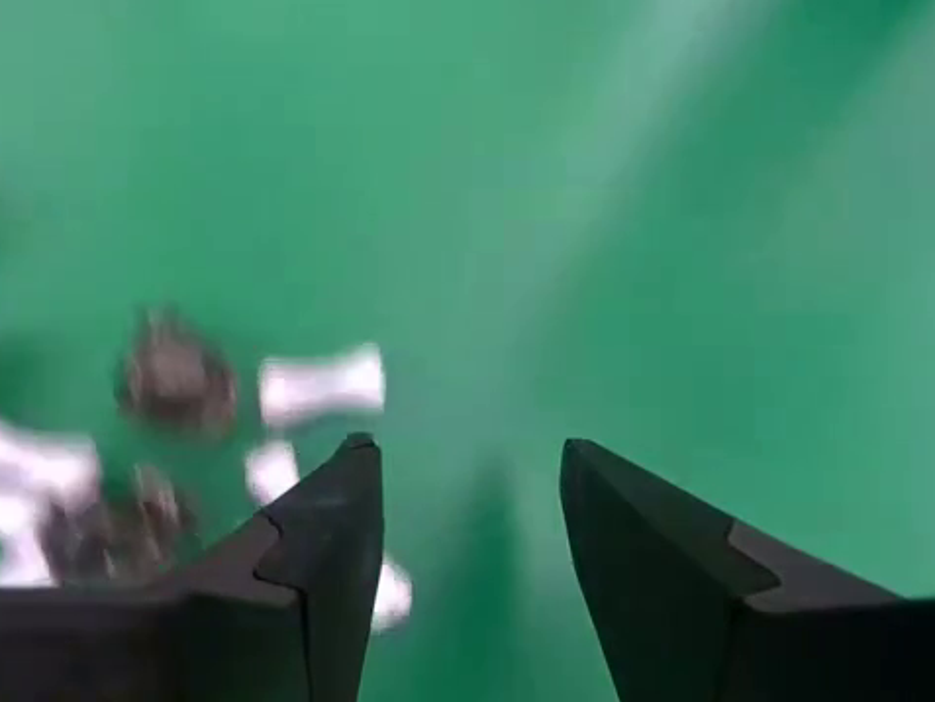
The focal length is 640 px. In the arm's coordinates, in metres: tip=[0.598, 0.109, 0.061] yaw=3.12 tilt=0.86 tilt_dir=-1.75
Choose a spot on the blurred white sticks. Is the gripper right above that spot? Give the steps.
Blurred white sticks: pixel (320, 383)
Spot straight below the gripper: (444, 501)
Offset right in the image ≈ -0.027 m
Offset up in the image ≈ 0.021 m
Image right, in the arm's axes = (cos(yaw), sin(yaw)) = (cos(3.12), sin(3.12)) = (-1.000, 0.022)
Image up, in the arm's axes = (-sin(yaw), cos(yaw)) = (-0.022, -1.000)
Move = offset right × image right + offset up × image up = -0.027 × (-1.000, 0.022) + 0.021 × (-0.022, -1.000) = (0.027, -0.022) m
Target = tip + move = (0.598, 0.109) + (0.027, -0.022) = (0.625, 0.087) m
Distance to move = √(0.027² + (-0.022)²) = 0.035 m
Lined up (within 0.02 m)? 0.035 ≥ 0.02, so no
